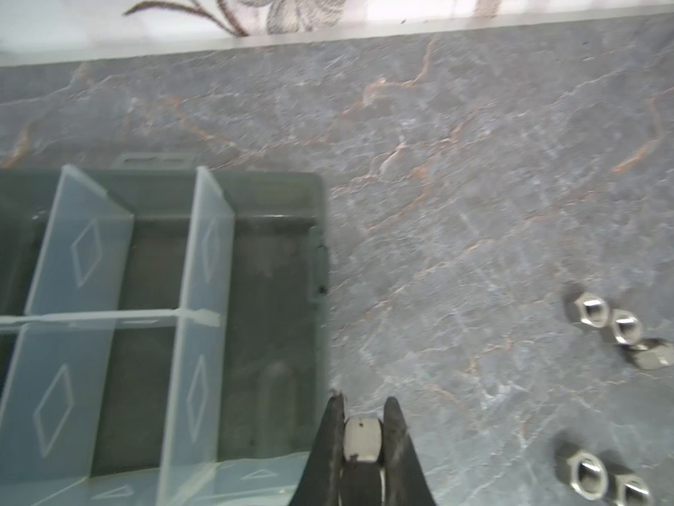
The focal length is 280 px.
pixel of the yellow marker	not in frame
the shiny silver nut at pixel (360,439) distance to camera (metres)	0.073
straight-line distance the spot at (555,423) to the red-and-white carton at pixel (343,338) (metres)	red-and-white carton not visible
